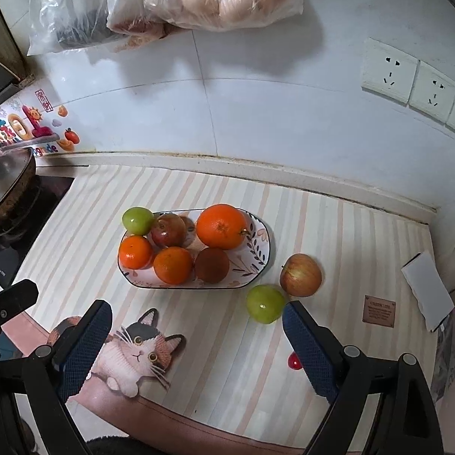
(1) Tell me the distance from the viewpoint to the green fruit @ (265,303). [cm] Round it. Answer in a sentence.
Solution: The depth of the green fruit @ (265,303) is 31 centimeters.
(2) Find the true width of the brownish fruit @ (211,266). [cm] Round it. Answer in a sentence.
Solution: Side to side, the width of the brownish fruit @ (211,266) is about 5 centimeters.
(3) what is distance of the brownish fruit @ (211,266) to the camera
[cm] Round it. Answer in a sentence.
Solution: In camera coordinates, the brownish fruit @ (211,266) has a depth of 35 centimeters.
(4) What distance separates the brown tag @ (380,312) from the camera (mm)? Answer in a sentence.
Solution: The range from the camera to the brown tag @ (380,312) is 295 millimeters.
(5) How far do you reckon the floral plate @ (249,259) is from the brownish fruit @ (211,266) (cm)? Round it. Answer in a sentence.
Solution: Between the floral plate @ (249,259) and the brownish fruit @ (211,266), the distance is 8 centimeters.
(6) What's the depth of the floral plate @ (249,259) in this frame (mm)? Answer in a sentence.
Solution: In this image, the depth of the floral plate @ (249,259) is roughly 389 millimeters.
